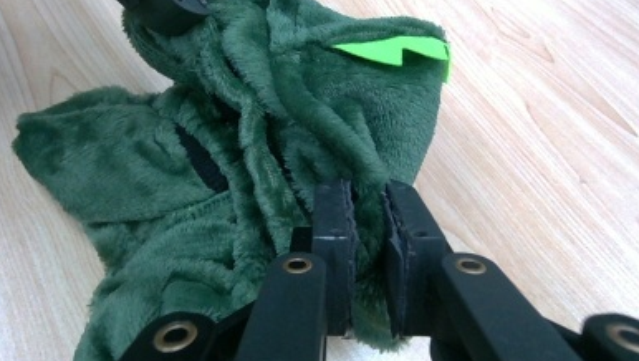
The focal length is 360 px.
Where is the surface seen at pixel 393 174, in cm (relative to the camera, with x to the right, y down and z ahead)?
(2.1, -0.2, 10.0)

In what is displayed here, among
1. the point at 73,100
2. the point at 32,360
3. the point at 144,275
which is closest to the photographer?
the point at 144,275

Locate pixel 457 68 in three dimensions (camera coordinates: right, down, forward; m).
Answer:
(0.091, -0.074, 0.234)

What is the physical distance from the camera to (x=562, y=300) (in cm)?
17.1

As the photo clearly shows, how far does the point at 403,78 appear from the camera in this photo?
0.102 metres

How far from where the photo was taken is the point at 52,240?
15.9 cm

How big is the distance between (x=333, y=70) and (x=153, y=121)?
9.2 cm

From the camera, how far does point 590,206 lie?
0.647 feet

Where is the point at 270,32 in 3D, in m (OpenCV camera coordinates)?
(-0.016, -0.049, 0.119)

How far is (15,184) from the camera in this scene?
0.168 m

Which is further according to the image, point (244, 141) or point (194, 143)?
point (194, 143)

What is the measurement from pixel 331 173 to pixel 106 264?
0.096 m

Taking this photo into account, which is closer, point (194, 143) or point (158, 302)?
point (158, 302)

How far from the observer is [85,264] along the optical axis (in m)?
0.156

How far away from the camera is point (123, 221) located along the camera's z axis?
143 mm

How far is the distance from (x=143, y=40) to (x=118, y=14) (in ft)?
0.400

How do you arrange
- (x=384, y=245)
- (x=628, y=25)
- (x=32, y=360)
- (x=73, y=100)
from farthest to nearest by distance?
(x=628, y=25)
(x=73, y=100)
(x=32, y=360)
(x=384, y=245)

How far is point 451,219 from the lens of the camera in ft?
0.604

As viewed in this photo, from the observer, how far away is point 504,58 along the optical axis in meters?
0.243

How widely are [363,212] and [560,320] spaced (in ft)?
0.459

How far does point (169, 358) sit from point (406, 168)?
74 mm

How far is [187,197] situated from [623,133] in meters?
0.264

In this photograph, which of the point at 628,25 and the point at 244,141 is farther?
the point at 628,25
